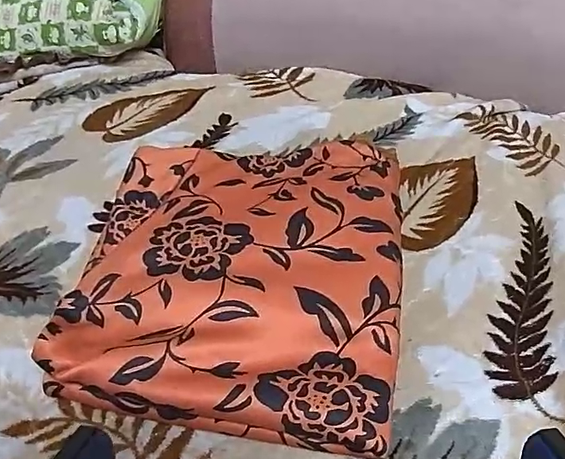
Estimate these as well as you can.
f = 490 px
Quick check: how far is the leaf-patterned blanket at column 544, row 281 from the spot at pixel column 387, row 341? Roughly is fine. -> about 19 cm
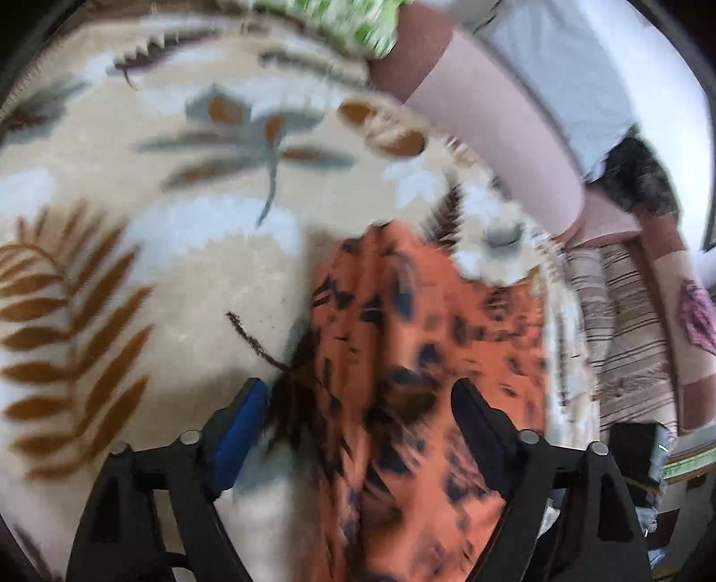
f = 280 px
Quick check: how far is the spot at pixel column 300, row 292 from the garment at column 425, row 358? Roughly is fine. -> about 8 cm
